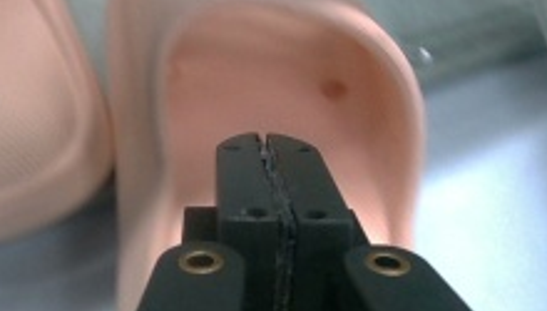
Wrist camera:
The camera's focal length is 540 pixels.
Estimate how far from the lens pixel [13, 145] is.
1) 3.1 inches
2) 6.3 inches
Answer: 2) 6.3 inches
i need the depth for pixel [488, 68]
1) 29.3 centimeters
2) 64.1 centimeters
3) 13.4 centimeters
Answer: 1) 29.3 centimeters
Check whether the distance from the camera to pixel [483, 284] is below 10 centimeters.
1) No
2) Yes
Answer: 1) No
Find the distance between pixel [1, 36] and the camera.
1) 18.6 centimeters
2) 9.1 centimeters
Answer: 1) 18.6 centimeters
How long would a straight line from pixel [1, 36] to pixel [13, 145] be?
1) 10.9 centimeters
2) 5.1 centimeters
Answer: 2) 5.1 centimeters
